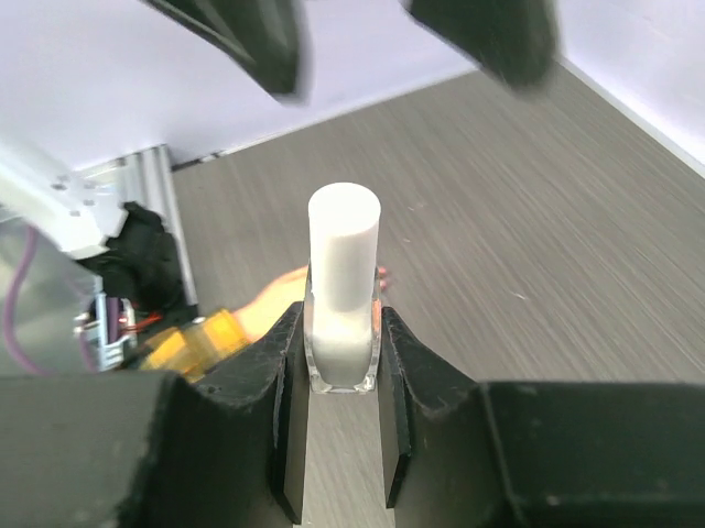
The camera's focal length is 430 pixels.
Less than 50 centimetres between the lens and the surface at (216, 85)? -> no
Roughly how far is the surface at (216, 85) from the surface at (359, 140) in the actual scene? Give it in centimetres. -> The Euclidean distance from the surface at (216, 85) to the surface at (359, 140) measures 25.1 centimetres.
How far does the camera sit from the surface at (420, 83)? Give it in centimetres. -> The surface at (420, 83) sits 79.5 centimetres from the camera.
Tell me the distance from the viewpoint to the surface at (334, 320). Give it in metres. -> Relative to the camera, the surface at (334, 320) sits at a depth of 0.113 metres.
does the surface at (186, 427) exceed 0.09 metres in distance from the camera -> no
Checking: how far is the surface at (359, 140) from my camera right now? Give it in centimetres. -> Looking through the camera, the surface at (359, 140) is about 70.0 centimetres away.
